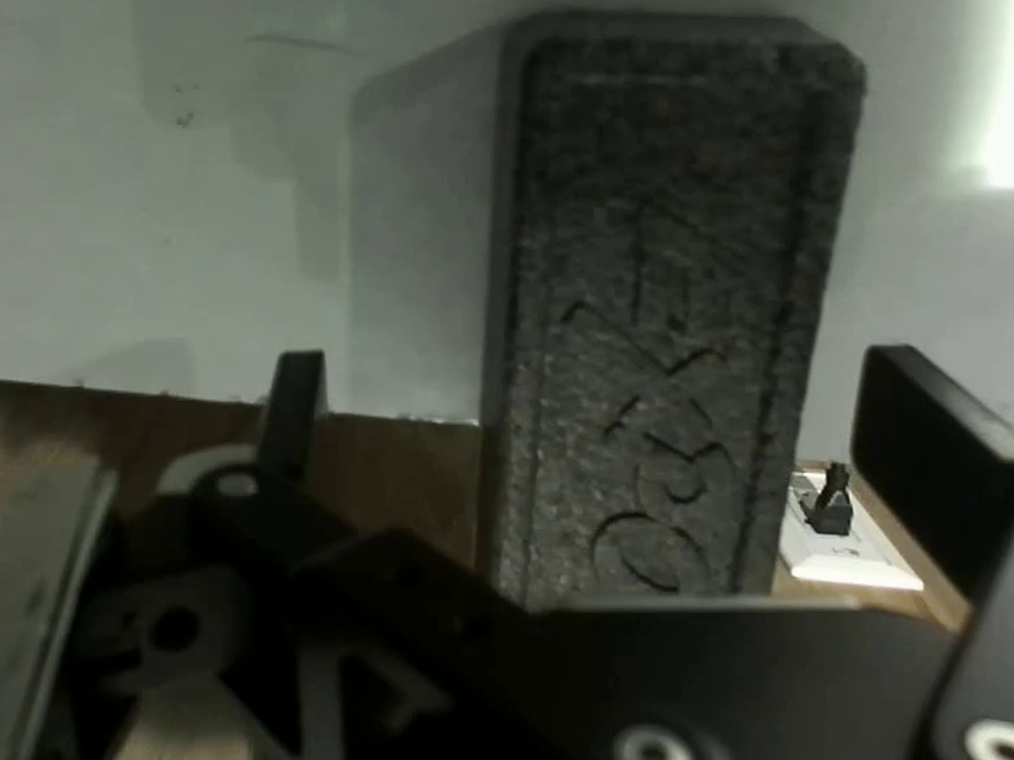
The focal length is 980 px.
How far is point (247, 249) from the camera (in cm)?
18.2
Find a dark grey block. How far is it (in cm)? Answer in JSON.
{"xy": [680, 116], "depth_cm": 14.1}
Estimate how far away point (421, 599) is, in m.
0.088
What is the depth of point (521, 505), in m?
0.161
